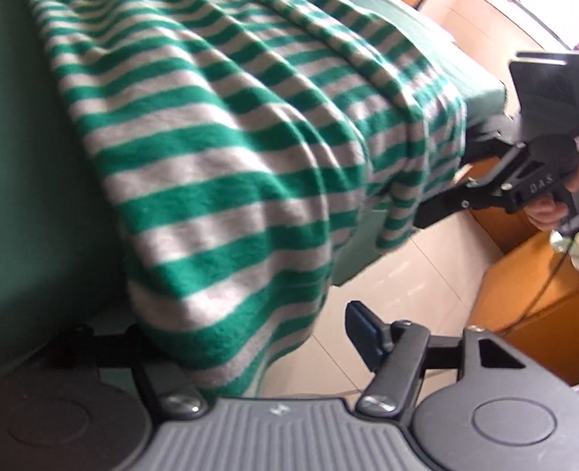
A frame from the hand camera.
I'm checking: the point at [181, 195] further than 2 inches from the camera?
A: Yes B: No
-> A
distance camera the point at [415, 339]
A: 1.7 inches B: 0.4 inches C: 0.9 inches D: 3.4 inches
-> D
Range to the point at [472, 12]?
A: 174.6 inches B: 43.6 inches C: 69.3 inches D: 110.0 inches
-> C
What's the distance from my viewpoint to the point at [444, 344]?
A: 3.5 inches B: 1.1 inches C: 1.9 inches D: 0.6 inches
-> A
